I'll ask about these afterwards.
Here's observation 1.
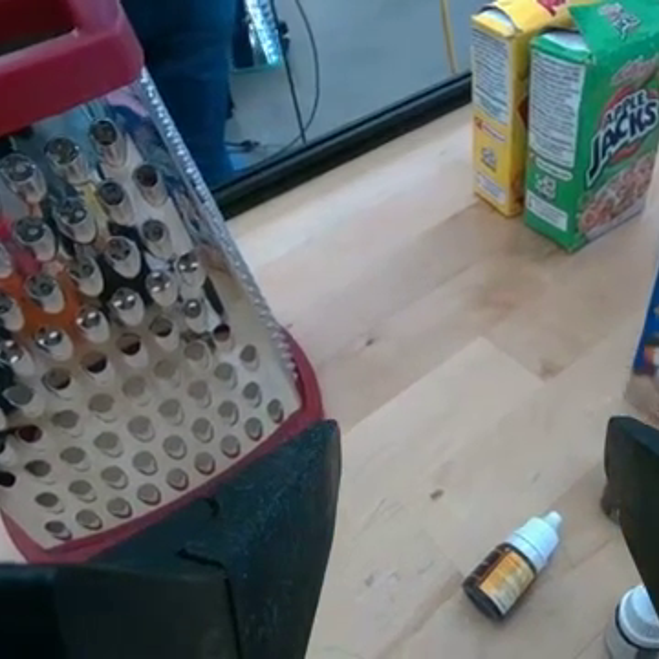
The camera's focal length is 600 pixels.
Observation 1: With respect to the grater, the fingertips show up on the right side of the frame.
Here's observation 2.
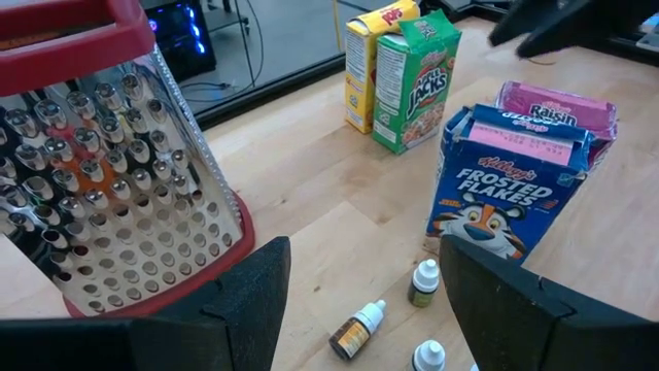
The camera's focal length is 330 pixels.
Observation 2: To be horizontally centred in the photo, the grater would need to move right.
